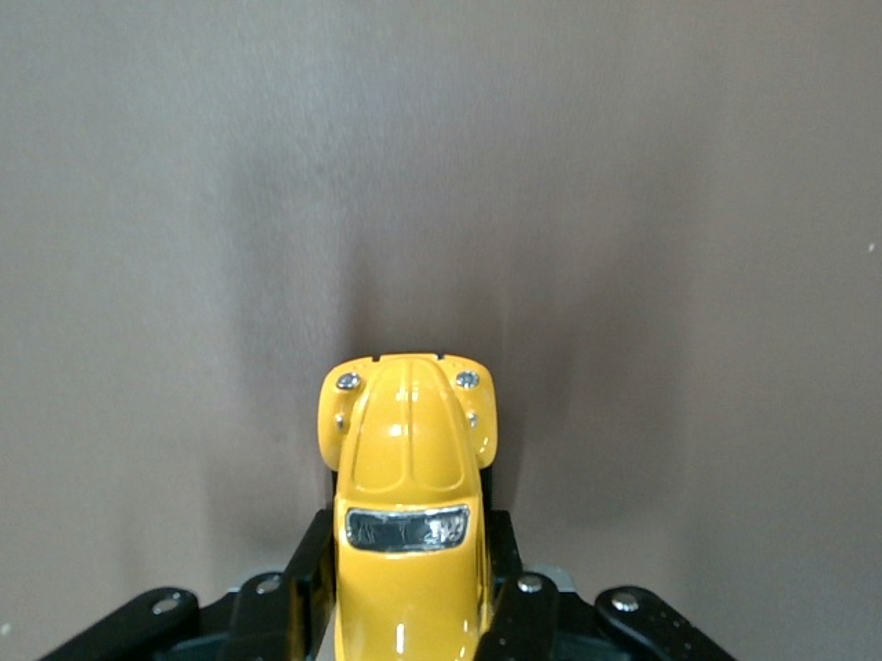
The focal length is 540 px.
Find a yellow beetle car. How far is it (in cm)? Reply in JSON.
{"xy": [405, 419], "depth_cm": 12.9}
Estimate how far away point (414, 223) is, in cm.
14.7
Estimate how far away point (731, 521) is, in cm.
16.9
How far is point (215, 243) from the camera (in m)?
0.143
